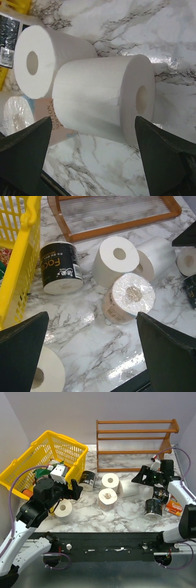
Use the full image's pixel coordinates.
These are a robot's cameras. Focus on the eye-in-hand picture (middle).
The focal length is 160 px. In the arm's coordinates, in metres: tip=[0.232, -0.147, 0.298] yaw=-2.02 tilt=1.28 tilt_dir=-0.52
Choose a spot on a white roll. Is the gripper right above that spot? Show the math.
White roll: pixel (48, 373)
Going straight down, the gripper lands at: (71, 346)
Offset right in the image ≈ -0.044 m
Offset up in the image ≈ -0.058 m
Image right, in the arm's axes = (cos(yaw), sin(yaw)) = (cos(-2.02), sin(-2.02)) = (-0.434, -0.901)
Image up, in the arm's axes = (-sin(yaw), cos(yaw)) = (0.901, -0.434)
Move = offset right × image right + offset up × image up = -0.044 × (-0.434, -0.901) + (-0.058) × (0.901, -0.434) = (-0.033, 0.065) m
Goal = tip + move = (0.232, -0.147) + (-0.033, 0.065) = (0.199, -0.082) m
Length of the move = √((-0.033)² + 0.065²) = 0.073 m
Lined up (within 0.02 m)? 0.073 ≥ 0.02, so no
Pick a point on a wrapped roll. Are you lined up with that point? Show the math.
Wrapped roll: pixel (128, 298)
Going straight down, the gripper lands at: (71, 346)
Offset right in the image ≈ 0.116 m
Offset up in the image ≈ 0.098 m
Image right, in the arm's axes = (cos(yaw), sin(yaw)) = (cos(-2.02), sin(-2.02)) = (-0.434, -0.901)
Image up, in the arm's axes = (-sin(yaw), cos(yaw)) = (0.901, -0.434)
Move = offset right × image right + offset up × image up = 0.116 × (-0.434, -0.901) + 0.098 × (0.901, -0.434) = (0.038, -0.147) m
Goal = tip + move = (0.232, -0.147) + (0.038, -0.147) = (0.270, -0.294) m
Length of the move = √(0.038² + (-0.147)²) = 0.152 m
Lined up (within 0.02 m)? 0.152 ≥ 0.02, so no
